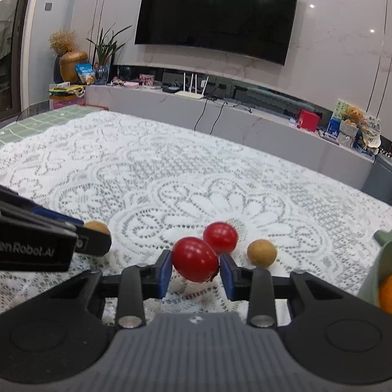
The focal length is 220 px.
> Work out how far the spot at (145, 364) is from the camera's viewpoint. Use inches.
1.5
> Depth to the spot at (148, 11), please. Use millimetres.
1358
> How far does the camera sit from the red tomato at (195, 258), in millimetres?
132
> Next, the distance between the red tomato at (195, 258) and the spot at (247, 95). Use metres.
1.708
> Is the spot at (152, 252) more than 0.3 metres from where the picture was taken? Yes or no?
No
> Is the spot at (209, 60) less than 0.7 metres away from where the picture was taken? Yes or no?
No
